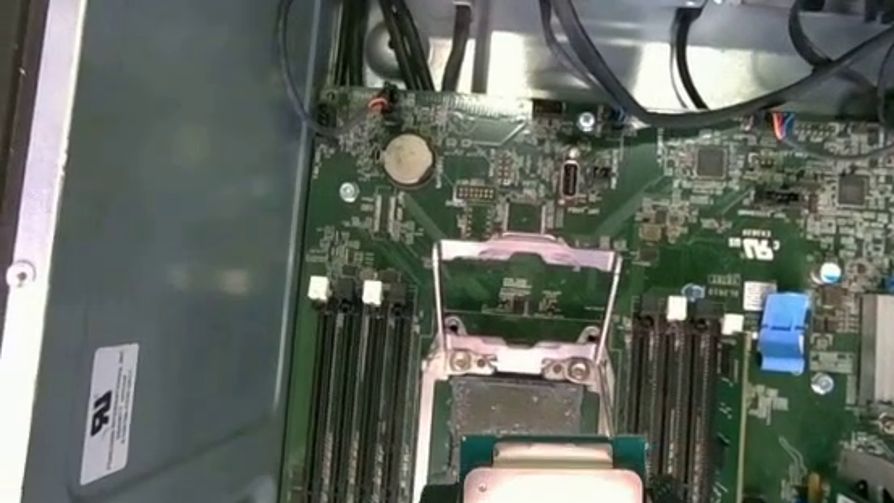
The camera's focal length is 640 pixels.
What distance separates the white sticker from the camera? 14.5 cm.
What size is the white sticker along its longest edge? 3.0 cm.
